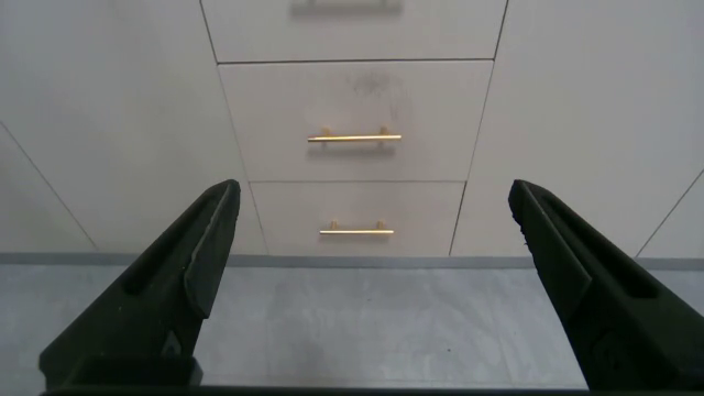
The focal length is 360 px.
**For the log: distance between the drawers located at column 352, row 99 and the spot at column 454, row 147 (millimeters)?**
The distance separating the drawers located at column 352, row 99 and the spot at column 454, row 147 is roughly 204 mm.

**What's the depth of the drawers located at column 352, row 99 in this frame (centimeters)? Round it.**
Relative to the camera, the drawers located at column 352, row 99 sits at a depth of 58 cm.

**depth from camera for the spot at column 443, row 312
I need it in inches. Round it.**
Relative to the camera, the spot at column 443, row 312 sits at a depth of 32 in.

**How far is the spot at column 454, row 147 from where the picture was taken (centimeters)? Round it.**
The z-distance from the camera to the spot at column 454, row 147 is 64 cm.

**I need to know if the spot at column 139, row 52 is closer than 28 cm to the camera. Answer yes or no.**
No.

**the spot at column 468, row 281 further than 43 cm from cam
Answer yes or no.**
Yes.

